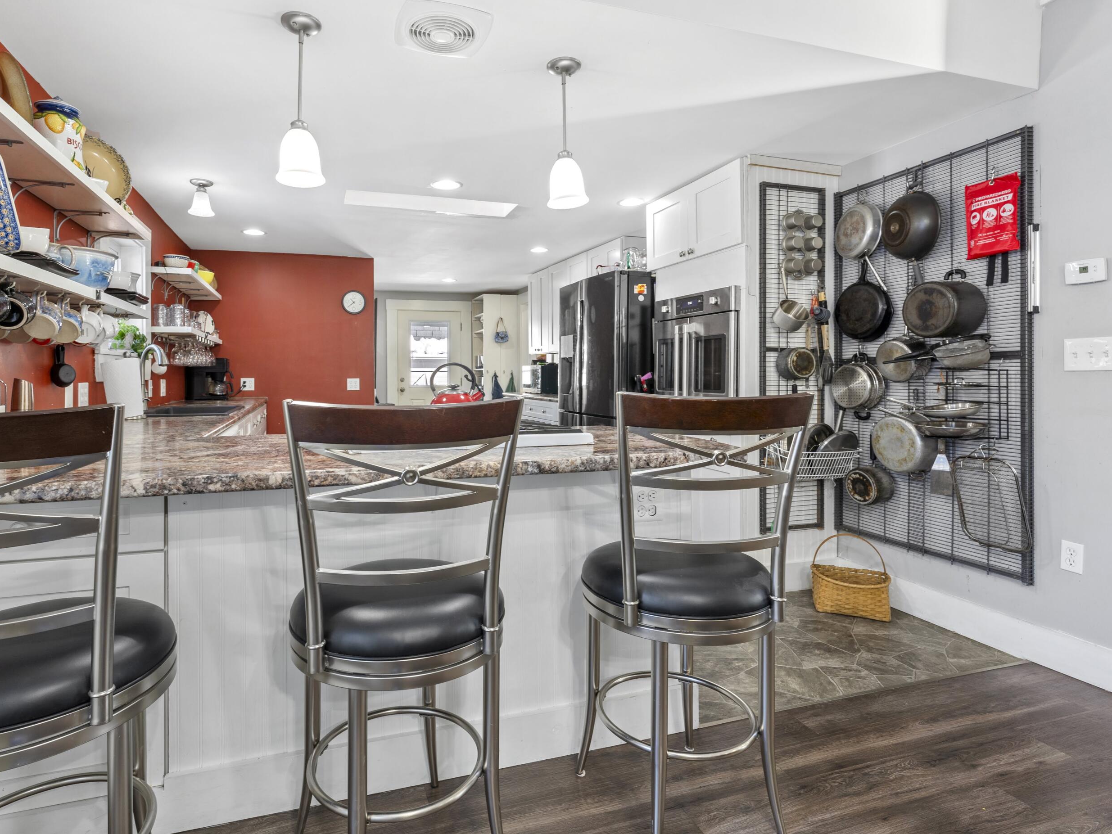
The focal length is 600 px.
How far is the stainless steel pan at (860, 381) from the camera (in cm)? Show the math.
Edge pixels: (835, 401), (877, 369)
Physical size ≈ 26.9 cm
Size in pixels = √((877 - 835)² + (401 - 369)²) = 53 px
Depth = focal length × physical size / size in pixels = 600 × 26.9 / 53 = 304.5 cm
